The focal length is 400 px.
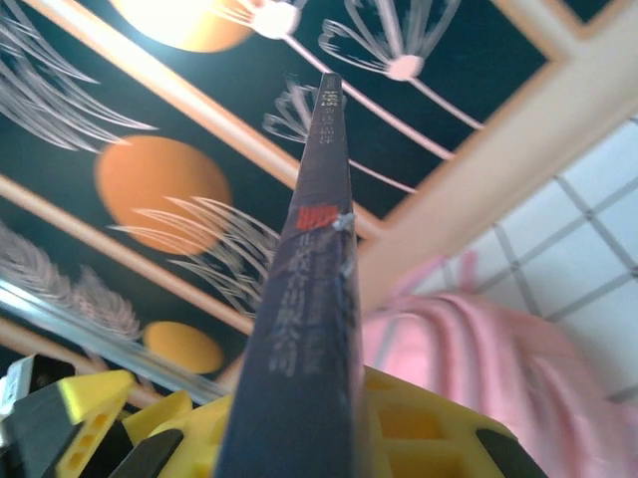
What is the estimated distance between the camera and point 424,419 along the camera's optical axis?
0.227 feet

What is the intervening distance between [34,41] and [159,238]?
13.29 inches

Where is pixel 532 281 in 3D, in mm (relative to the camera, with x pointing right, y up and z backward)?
(250, -44, -456)

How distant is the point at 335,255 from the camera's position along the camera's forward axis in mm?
72

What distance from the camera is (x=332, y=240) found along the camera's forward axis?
75 mm

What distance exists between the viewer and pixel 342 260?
71mm

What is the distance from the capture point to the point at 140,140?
60.6cm

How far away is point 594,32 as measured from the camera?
0.452m

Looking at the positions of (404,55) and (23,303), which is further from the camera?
(23,303)

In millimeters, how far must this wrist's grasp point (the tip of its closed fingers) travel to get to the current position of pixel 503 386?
258

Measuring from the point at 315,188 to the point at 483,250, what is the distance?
528 millimetres

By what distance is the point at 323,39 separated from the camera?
493mm

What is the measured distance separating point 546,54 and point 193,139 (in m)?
0.486

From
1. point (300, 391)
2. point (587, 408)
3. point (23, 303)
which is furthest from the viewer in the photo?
point (23, 303)

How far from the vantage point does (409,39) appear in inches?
18.95

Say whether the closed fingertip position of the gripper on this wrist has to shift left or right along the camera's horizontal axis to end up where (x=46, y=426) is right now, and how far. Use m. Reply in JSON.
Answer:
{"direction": "left", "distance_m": 0.161}

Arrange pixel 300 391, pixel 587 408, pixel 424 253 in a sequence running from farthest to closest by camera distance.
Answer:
1. pixel 424 253
2. pixel 587 408
3. pixel 300 391

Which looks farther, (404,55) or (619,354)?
(404,55)

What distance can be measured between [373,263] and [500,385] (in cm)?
39.3

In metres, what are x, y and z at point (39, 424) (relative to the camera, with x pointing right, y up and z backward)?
(-0.164, -0.107, -0.229)

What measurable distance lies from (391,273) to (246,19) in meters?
0.444

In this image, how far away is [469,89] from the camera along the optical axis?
1.659 feet

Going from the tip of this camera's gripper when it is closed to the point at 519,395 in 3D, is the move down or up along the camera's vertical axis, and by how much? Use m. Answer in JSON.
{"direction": "down", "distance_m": 0.079}

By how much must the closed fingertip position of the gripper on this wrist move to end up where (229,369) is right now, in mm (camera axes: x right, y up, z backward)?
(-209, -261, -821)

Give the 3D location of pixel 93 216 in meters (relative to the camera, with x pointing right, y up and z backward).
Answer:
(-0.405, 0.048, -0.702)

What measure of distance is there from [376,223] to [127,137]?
1.352ft

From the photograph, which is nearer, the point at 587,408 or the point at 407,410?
the point at 407,410
